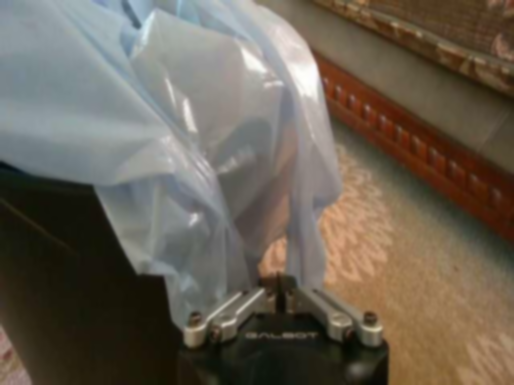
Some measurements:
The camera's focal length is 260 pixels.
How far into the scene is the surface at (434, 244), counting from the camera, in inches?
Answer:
22.7 inches
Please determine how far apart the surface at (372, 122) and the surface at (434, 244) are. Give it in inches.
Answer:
9.7 inches
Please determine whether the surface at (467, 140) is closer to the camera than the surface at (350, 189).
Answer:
yes
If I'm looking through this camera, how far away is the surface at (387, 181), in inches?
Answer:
27.2 inches
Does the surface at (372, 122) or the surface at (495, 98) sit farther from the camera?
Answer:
the surface at (372, 122)
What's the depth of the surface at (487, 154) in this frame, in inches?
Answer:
19.6 inches
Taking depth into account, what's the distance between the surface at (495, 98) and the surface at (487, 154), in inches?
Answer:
3.1 inches
